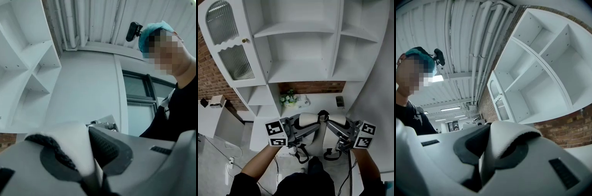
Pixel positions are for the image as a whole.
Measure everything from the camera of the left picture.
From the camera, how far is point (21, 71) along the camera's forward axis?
225mm

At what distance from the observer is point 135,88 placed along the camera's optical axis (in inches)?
63.94

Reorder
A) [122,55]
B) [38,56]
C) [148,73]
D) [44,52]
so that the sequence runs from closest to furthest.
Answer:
[38,56] → [44,52] → [122,55] → [148,73]

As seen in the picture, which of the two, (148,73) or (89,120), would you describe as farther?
(148,73)

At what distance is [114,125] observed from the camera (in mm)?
228

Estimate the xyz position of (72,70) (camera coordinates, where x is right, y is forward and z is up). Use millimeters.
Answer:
(-402, 1031, 442)

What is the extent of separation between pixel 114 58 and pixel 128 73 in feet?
1.878

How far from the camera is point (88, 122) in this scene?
789 mm

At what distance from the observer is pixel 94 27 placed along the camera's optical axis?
0.978 metres

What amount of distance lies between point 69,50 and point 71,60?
0.198 m

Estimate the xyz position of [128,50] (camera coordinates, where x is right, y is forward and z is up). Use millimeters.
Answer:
(696, 1316, 1002)

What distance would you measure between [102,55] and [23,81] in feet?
4.526

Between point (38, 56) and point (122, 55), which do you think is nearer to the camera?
point (38, 56)

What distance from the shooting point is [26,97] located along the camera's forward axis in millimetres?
435

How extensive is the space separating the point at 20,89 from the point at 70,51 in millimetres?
1389

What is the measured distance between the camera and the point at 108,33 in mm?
1111

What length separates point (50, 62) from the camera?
0.544m
